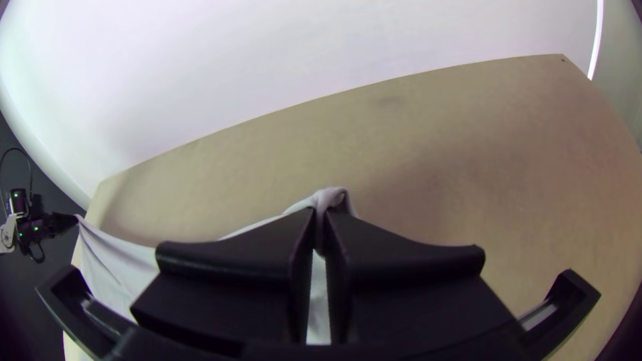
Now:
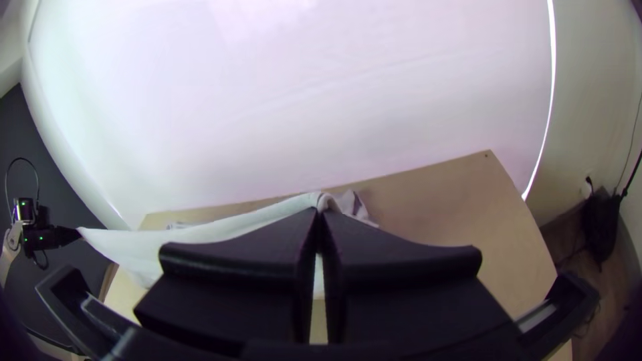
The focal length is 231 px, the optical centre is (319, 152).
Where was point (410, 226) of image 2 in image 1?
[501, 164]
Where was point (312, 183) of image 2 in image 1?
[285, 96]
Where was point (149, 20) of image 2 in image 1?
out of view
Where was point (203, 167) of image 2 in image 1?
[127, 97]
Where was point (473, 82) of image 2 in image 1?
out of view
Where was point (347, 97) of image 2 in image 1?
out of view
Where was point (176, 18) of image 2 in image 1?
out of view
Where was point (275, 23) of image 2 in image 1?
out of view
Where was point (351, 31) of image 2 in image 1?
out of view
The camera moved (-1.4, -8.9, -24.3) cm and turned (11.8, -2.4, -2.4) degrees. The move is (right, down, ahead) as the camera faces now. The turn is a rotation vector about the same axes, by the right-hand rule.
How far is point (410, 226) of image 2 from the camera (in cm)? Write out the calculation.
In image 1: (501, 164)
Lens distortion: too large to triangulate
Estimated depth ≈ 36.9 cm
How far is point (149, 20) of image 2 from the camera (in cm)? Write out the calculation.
In image 1: out of view, so can't triangulate
Estimated depth ≈ 33.0 cm
